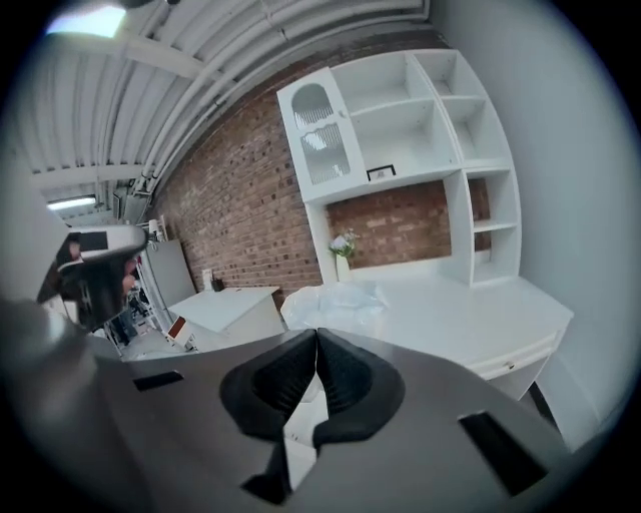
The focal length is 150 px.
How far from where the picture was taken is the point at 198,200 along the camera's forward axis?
4.721 feet

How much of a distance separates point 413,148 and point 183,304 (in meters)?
2.363

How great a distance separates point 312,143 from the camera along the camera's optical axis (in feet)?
1.912

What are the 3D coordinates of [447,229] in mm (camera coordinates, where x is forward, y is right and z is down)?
(729, 753, -142)

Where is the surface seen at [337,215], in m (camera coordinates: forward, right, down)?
(0.948, 0.115, -0.245)

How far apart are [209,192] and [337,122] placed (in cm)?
147.8

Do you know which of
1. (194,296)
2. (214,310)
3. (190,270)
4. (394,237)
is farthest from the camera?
(190,270)

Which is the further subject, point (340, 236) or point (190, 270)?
point (190, 270)

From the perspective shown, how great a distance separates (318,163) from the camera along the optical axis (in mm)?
599

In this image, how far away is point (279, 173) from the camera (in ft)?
3.321

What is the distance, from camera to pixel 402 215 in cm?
81.0

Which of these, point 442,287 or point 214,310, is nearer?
point 442,287

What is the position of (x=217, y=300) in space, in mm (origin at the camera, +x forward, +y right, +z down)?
(1217, -934, 426)

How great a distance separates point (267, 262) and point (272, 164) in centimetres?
77.9

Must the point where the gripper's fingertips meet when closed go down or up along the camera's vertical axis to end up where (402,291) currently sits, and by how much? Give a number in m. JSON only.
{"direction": "down", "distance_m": 0.125}

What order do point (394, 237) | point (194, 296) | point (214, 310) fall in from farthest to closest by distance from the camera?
point (194, 296) → point (214, 310) → point (394, 237)

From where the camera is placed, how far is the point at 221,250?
1.460 meters

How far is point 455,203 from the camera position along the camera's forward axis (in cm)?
55.2

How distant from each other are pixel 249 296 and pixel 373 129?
4.589 feet

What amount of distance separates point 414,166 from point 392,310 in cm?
72.6

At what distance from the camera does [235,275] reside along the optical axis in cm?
146.1

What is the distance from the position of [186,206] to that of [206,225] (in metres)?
0.569

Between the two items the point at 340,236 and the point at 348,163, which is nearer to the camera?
the point at 348,163

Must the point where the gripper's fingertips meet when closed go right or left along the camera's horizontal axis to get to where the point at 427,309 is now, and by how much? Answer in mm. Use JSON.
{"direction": "right", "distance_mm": 423}

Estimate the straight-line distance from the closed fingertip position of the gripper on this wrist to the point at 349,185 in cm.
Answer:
59.2

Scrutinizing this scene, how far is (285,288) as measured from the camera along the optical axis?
4.102 feet

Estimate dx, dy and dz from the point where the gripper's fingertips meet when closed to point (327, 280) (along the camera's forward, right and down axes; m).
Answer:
(0.657, 0.048, 0.080)
